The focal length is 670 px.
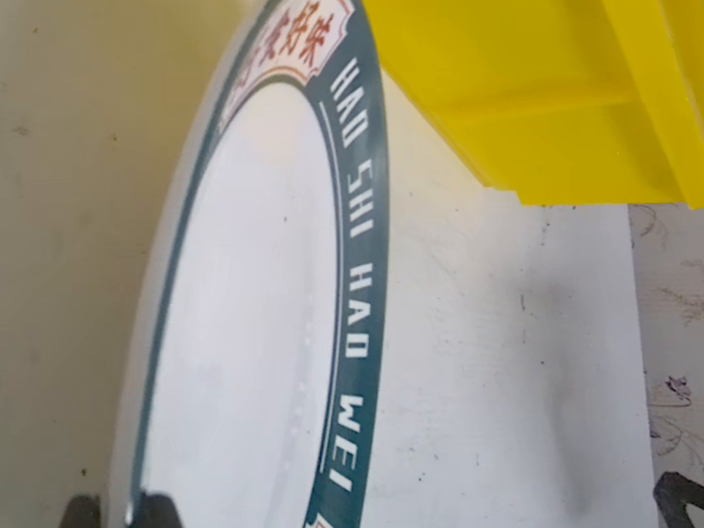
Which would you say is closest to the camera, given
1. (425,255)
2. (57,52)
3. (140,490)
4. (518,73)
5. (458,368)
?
(140,490)

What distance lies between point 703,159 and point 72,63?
273mm

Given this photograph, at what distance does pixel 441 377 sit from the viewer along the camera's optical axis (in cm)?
34.4

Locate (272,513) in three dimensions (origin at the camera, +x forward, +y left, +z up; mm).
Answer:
(190, 23, -61)

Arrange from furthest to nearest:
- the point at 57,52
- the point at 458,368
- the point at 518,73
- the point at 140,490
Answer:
1. the point at 458,368
2. the point at 518,73
3. the point at 57,52
4. the point at 140,490

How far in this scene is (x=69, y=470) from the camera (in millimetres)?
151

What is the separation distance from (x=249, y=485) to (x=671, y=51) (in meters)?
0.199

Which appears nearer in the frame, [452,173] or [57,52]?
[57,52]

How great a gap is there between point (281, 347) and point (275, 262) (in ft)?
0.079

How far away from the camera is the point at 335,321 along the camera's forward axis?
0.214 m

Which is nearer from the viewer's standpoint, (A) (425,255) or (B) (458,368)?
(A) (425,255)

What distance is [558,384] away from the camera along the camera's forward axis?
51.5 cm

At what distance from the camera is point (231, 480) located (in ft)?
0.542

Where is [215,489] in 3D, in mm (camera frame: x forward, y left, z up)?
(158, 32, -47)

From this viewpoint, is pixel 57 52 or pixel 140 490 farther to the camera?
pixel 57 52

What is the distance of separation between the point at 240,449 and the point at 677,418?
2.499ft

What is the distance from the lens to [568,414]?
527 millimetres

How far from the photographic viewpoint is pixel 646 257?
0.861 m

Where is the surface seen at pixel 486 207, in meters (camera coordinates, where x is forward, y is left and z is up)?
(0.414, -0.067, 0.032)

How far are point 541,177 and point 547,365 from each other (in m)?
0.151

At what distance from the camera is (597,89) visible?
29.4 cm

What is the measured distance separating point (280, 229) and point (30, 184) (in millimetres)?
65

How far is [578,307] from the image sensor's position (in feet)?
1.901
